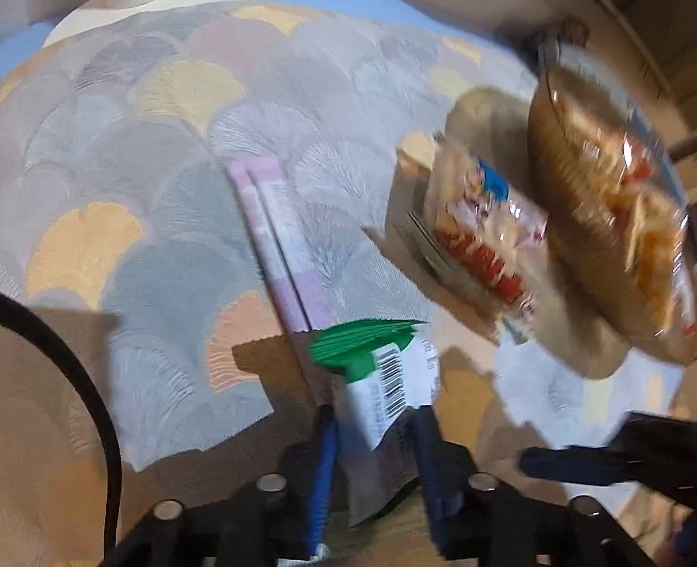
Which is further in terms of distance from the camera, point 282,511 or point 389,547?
point 389,547

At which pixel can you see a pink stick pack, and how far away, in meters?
(282, 245), 0.146 meters

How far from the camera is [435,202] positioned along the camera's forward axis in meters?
0.155

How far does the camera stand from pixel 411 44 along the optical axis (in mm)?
233

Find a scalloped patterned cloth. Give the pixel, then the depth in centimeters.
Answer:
(113,155), 12.6 centimeters

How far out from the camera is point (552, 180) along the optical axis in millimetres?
182

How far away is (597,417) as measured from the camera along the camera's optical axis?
0.650 feet

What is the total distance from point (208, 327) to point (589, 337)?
25.5 cm

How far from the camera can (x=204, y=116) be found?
0.489 ft

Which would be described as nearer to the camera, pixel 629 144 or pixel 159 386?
pixel 159 386

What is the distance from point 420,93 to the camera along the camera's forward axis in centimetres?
21.6

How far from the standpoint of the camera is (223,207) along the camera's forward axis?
0.141 metres

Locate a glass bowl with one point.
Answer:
(553, 166)

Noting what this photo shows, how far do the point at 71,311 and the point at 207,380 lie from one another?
0.065 meters

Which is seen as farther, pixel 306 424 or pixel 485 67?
pixel 485 67

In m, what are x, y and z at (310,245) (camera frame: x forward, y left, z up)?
(0.151, 0.017, 0.017)

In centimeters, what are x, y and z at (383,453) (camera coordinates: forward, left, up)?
(10.4, -1.1, -5.6)

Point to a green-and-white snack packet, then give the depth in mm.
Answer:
(384, 380), 106 mm

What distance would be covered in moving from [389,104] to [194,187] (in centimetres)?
13.3

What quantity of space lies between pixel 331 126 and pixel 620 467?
0.226 meters

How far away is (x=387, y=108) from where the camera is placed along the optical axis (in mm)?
199
